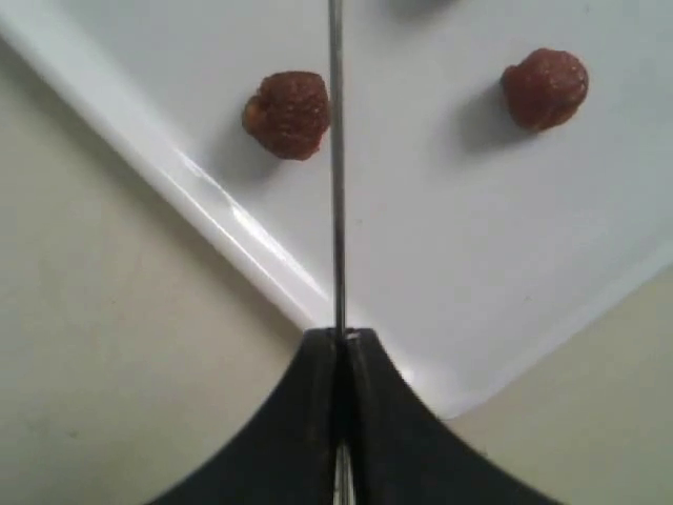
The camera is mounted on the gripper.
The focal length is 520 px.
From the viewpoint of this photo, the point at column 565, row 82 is 15.2 cm away.
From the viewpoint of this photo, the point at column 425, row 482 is 6.2 cm away.
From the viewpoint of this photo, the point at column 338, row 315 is 19.0 cm away.
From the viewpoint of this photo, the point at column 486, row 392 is 19.5 cm away.
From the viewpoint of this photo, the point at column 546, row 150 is 17.4 cm away.
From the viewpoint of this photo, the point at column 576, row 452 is 20.5 cm away.
